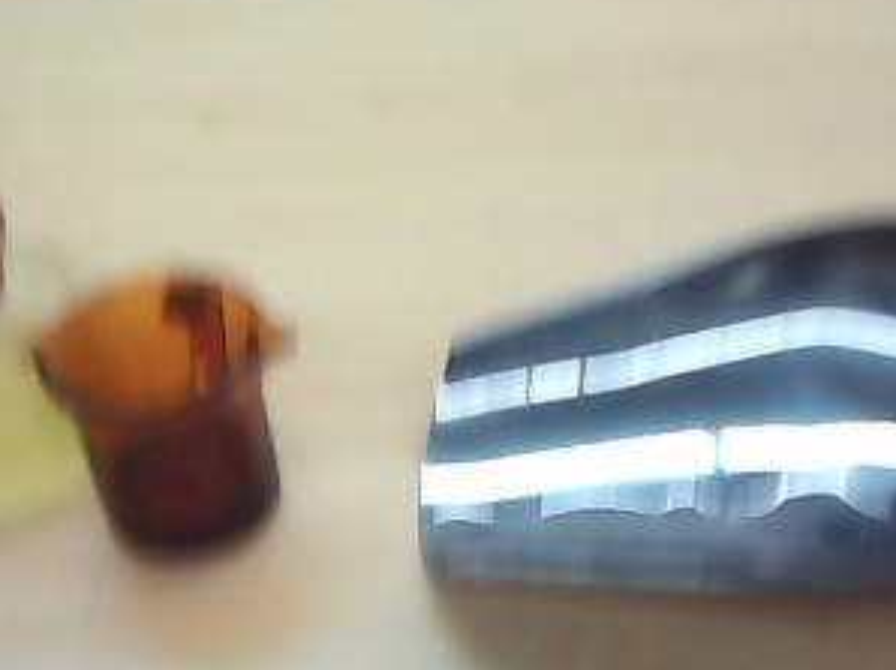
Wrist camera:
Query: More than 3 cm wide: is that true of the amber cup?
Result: yes
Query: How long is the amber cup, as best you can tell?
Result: 7.4 cm
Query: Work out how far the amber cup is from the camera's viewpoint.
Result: 36.0 cm
